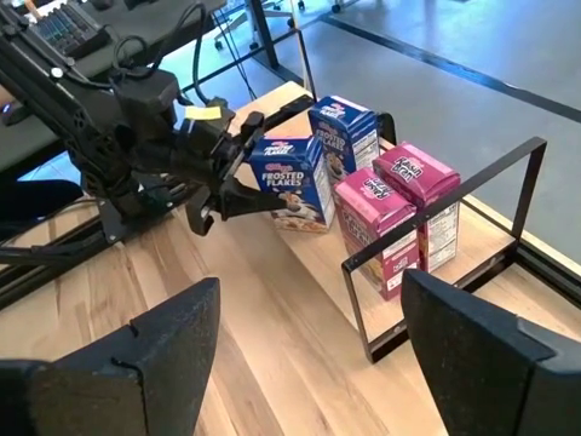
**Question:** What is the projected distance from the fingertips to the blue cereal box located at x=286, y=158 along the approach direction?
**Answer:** 324 mm

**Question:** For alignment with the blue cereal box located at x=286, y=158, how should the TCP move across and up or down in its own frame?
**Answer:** 2 mm right / 32 mm down

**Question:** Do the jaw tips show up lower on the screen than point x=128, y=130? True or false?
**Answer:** true

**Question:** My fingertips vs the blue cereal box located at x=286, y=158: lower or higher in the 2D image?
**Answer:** lower

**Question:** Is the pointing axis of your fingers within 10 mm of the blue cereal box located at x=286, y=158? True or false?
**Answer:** false

